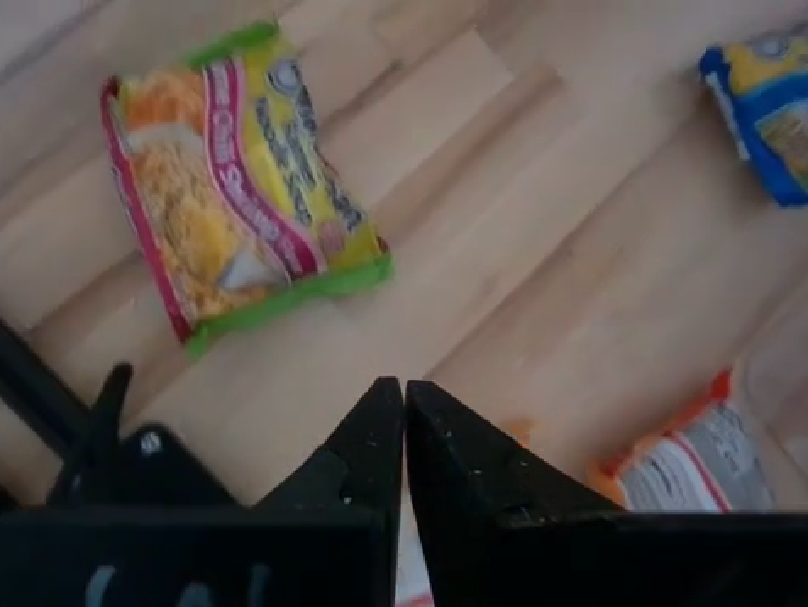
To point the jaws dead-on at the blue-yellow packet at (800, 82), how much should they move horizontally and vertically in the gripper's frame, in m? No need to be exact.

right: 0.26 and up: 0.07

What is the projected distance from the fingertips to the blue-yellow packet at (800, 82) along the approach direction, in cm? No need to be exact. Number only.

26

